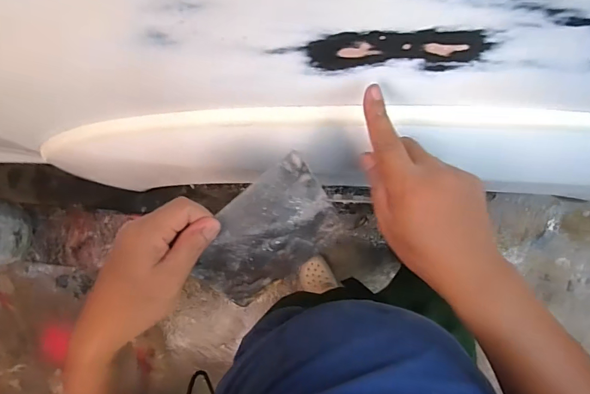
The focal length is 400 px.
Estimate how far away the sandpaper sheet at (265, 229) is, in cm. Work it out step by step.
Opposite edges: (205, 284), (320, 184)
Real size ≈ 13.6 cm
Apparent size = √((320 − 205)² + (284 − 184)²) = 152 px
Depth = focal length × real size / apparent size = 400 × 13.6 / 152 = 35.8 cm
